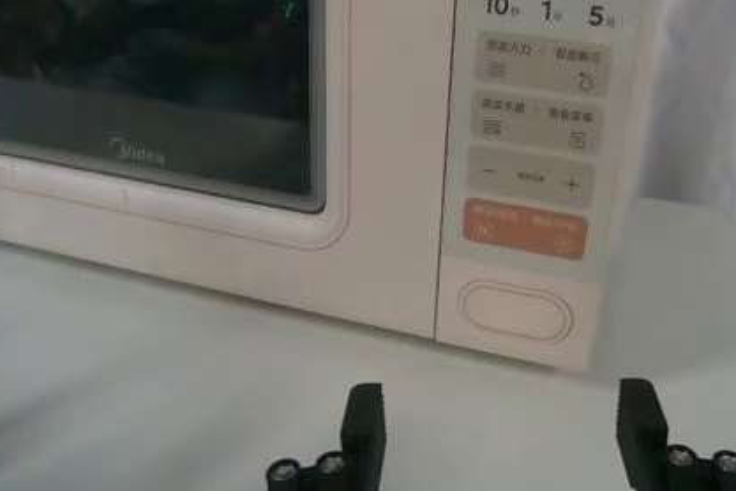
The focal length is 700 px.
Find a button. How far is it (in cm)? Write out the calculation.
Position in the image: (523, 311)
Endpoints: (458, 299), (571, 322)
Span in pixels = sqrt((571 - 458)**2 + (322 - 299)**2) = 115 px
Physical span ~ 5.7 cm
Depth = focal length * physical span / span in pixels = 700 * 5.7 / 115 = 34.7 cm
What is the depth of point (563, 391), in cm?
36.0
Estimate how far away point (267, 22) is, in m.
0.33
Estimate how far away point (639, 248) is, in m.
0.51
